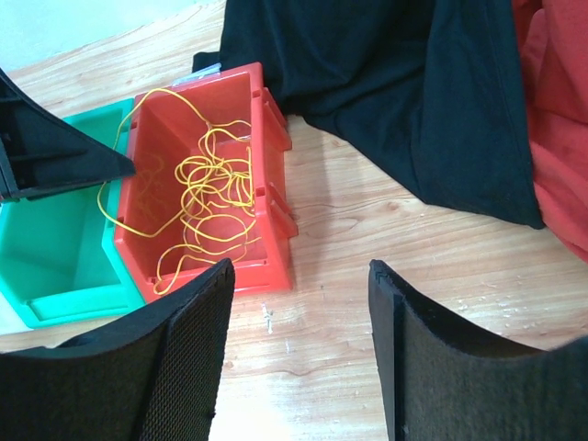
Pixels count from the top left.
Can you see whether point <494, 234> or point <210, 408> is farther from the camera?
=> point <494, 234>
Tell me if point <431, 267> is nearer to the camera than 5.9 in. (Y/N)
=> N
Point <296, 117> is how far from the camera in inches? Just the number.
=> 15.4
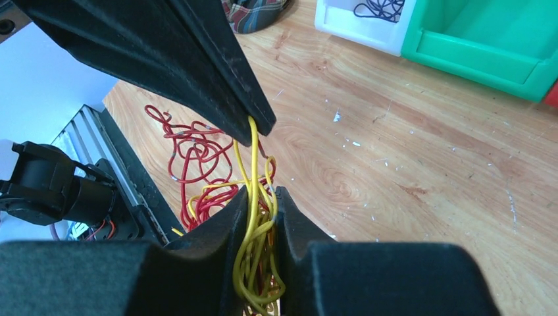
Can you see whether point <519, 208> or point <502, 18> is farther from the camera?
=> point <502, 18>
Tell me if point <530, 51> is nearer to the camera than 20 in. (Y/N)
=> Y
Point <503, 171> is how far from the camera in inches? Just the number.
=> 9.1
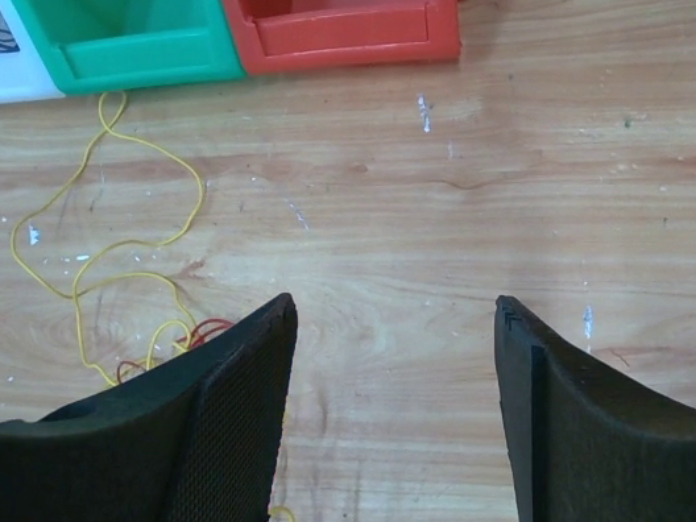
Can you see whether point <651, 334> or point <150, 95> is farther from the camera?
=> point <150, 95>
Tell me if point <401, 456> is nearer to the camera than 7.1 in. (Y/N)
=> N
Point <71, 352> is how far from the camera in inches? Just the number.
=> 13.6
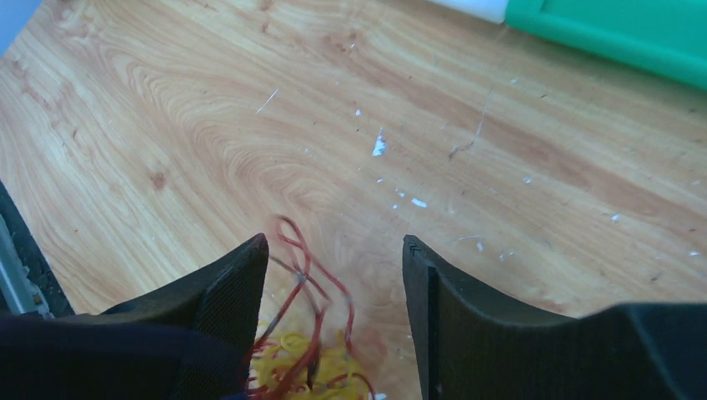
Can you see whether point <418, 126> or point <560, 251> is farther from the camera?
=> point <418, 126>
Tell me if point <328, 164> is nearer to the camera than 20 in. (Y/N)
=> Y
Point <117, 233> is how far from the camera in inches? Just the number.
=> 10.7
